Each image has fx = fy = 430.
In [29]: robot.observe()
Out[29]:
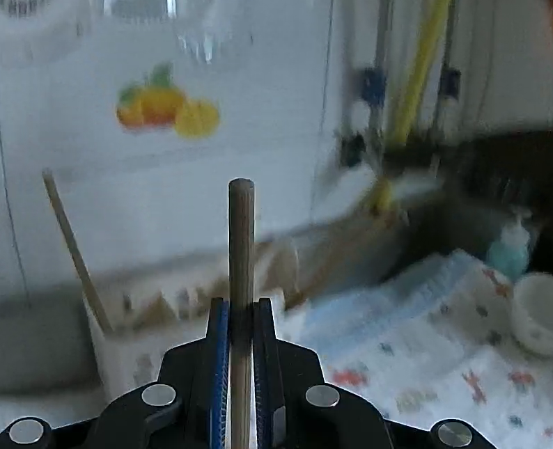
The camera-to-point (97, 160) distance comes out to 13.1 inches.
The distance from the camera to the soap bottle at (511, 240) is 22.0 inches.
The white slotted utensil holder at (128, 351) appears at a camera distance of 11.0 inches.
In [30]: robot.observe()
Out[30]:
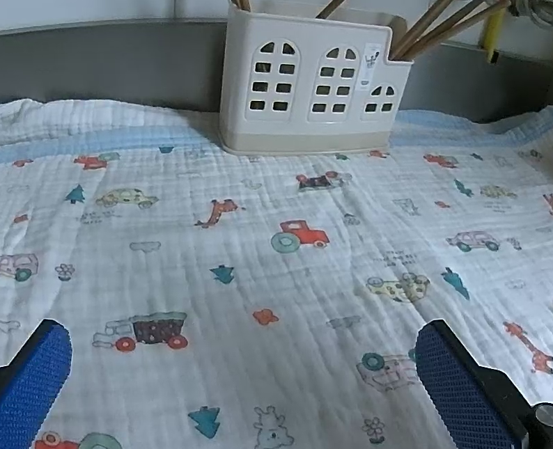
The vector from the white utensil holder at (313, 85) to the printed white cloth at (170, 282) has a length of 9.0 inches.
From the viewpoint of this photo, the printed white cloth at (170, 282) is 10.8 inches away.
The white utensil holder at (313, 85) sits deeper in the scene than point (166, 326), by 5.6 inches.
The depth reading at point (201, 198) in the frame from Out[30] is 13.9 inches.
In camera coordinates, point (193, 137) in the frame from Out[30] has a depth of 16.9 inches.
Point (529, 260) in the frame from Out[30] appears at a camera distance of 13.5 inches.
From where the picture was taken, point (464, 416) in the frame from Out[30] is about 3.2 inches away.
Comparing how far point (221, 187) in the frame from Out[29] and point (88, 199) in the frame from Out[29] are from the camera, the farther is point (221, 187) in the frame from Out[29].
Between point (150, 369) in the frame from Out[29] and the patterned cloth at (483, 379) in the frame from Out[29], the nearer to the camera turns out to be point (150, 369) in the frame from Out[29].
